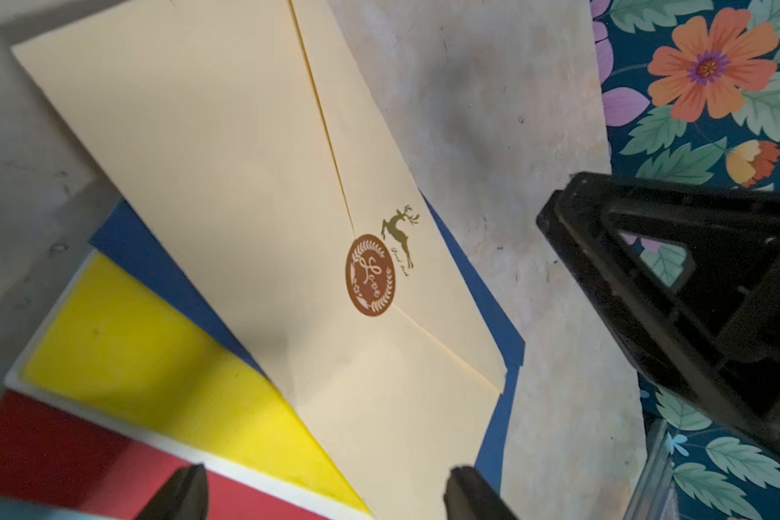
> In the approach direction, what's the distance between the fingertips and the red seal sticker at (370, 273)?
9.1 centimeters
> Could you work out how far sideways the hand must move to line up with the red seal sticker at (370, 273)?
1.5 centimeters to the right
